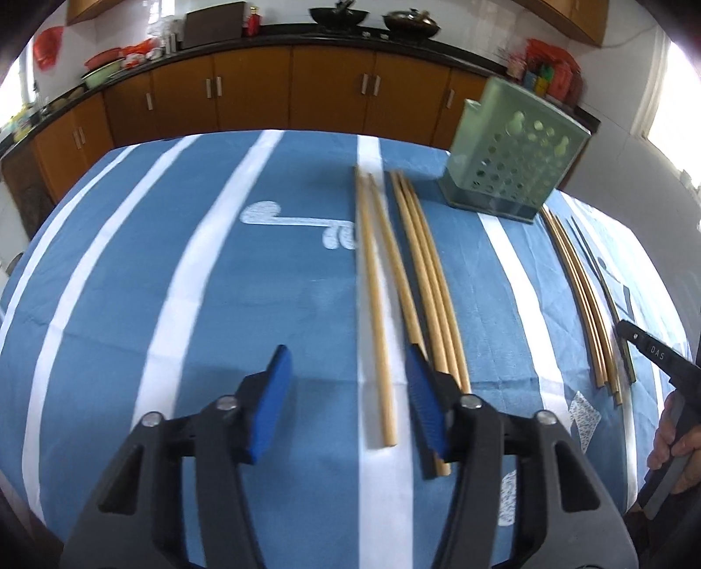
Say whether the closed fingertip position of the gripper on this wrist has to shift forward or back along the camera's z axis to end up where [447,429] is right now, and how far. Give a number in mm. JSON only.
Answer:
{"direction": "back", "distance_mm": 61}

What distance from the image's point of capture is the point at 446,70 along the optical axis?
0.954 meters

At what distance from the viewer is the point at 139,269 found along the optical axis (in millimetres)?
170

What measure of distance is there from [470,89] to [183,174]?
56.75 inches

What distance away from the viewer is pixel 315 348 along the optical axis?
0.156 m

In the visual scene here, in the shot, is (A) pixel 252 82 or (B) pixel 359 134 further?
(B) pixel 359 134

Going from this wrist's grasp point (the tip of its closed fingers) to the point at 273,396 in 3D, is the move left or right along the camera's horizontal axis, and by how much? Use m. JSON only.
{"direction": "left", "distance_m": 0.028}

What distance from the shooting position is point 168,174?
0.250 meters

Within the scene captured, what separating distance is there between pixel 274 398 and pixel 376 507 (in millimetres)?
85

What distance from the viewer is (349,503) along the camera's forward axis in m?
0.104

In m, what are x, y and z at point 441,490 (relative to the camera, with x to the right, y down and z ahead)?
(0.050, 0.113, 0.110)

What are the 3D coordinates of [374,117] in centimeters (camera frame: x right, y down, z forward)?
(12.9, -87.1, 119.0)

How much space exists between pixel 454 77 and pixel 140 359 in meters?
1.538

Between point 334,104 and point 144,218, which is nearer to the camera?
point 144,218

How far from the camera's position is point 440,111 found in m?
1.150

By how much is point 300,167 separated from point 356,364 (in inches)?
8.72

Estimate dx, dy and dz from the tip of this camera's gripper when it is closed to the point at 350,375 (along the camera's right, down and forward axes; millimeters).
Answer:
(1, 16, 18)

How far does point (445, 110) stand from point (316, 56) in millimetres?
718

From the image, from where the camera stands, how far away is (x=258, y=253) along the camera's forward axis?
0.637 ft

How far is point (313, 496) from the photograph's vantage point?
4.11 inches

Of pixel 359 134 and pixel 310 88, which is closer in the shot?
pixel 310 88

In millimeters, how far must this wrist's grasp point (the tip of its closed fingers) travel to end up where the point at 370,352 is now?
31

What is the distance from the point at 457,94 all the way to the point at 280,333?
149.2 cm

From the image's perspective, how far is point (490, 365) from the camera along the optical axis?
160mm

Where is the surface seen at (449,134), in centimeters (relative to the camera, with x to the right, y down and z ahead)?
(55.7, -84.6, 126.2)

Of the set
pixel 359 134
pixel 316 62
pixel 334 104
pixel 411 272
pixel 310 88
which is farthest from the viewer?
pixel 359 134

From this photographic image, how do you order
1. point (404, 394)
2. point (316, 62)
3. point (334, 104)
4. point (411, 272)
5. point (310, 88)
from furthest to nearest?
point (334, 104) > point (310, 88) > point (316, 62) > point (411, 272) > point (404, 394)
